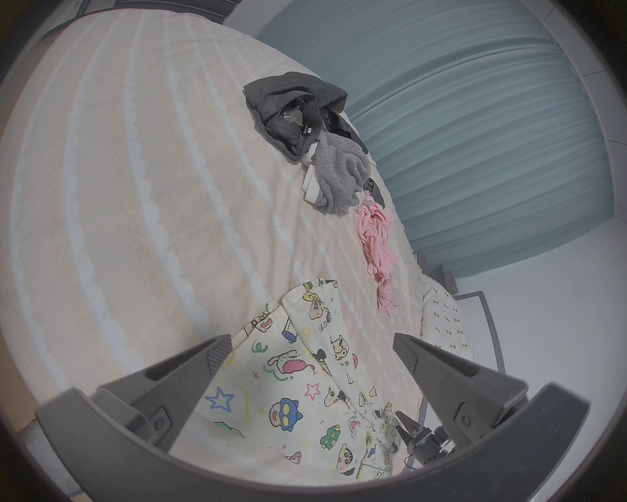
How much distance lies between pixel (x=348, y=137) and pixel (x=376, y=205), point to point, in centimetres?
Around 20.6 cm
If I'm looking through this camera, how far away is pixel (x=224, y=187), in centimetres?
Around 20.1 cm
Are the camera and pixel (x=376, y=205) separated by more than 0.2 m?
Yes
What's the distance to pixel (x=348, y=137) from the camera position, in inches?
Around 16.1 in
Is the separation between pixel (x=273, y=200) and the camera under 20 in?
Yes
